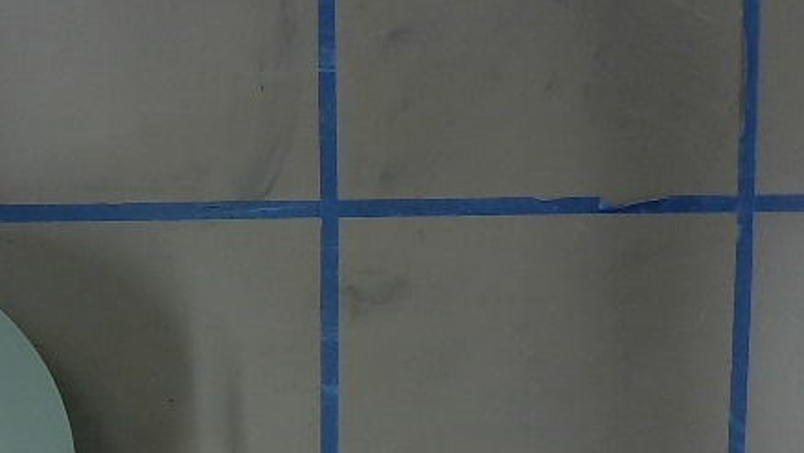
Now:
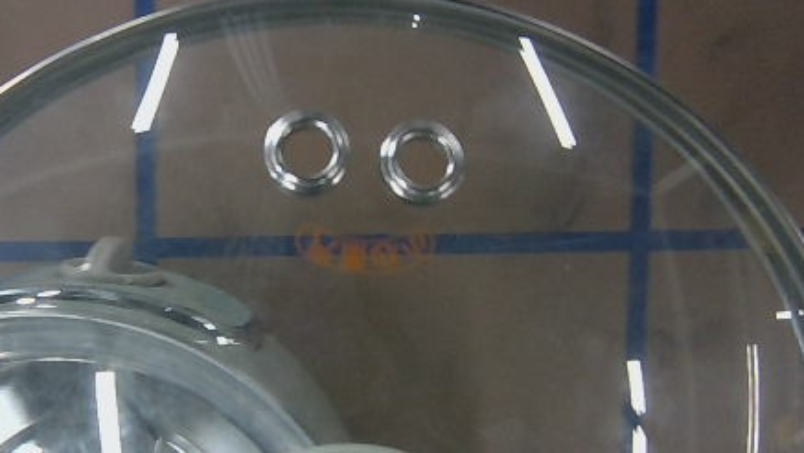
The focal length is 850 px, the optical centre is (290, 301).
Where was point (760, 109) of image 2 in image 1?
[427, 94]
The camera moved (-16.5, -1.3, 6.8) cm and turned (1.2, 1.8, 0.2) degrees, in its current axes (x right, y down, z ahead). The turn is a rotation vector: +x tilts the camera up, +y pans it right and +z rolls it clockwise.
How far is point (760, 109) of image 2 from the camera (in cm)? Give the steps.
Match in image 1: (427, 94)
Lens distortion: small
Without the rotation = (427, 94) rotated by (-1.2, -1.8, -0.2) degrees = (398, 113)
Parallax in x = 398 - 760 = -362 px
Pixels from centre = 398 - 290 = 108 px
Depth = (focal length * move right - pixels from centre * move ahead) / parallax = (850 * (-16.5) - 108 * 6.8) / (-362) = (-14025 - 734.4) / (-362) = -14759.4 / (-362) = 40.8 cm
